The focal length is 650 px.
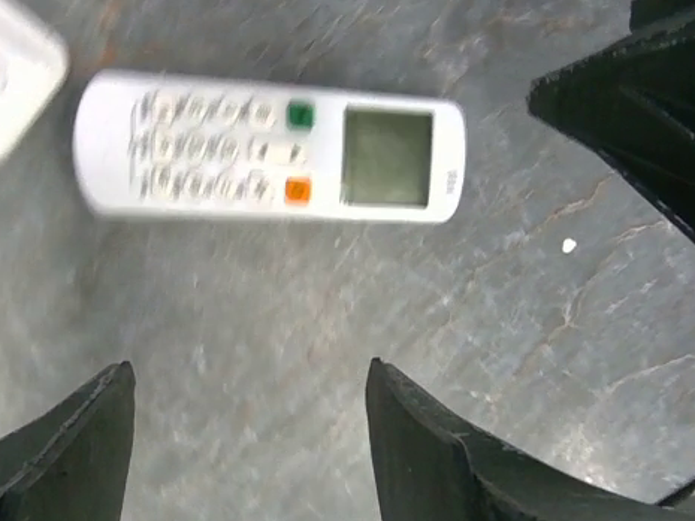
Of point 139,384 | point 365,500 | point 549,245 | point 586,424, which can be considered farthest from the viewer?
point 586,424

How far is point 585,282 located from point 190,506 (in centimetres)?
20.5

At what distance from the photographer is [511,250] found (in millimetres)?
299

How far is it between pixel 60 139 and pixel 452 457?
18.8 cm

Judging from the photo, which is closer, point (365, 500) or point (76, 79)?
point (76, 79)

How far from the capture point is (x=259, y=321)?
0.26m

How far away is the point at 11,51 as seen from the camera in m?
0.19

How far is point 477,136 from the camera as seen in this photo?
11.24 inches

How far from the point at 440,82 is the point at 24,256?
0.18 meters

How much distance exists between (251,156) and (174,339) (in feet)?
0.25

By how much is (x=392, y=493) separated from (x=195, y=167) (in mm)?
139

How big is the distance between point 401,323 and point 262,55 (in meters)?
0.12

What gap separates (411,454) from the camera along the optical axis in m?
0.11

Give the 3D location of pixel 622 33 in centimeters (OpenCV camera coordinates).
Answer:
(12.0, -10.0, 30.8)

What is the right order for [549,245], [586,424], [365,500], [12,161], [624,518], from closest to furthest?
[624,518] < [12,161] < [365,500] < [549,245] < [586,424]

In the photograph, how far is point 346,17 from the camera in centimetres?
25.7

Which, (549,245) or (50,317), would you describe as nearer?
(50,317)

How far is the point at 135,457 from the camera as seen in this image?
243 millimetres

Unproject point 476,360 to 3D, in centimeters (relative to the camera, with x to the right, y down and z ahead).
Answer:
(5.6, 4.5, 29.8)

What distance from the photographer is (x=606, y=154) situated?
199 mm

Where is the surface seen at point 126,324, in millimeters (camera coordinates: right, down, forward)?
(-85, 24, 236)

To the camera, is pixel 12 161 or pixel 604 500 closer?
pixel 604 500

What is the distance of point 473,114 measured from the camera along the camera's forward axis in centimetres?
28.3
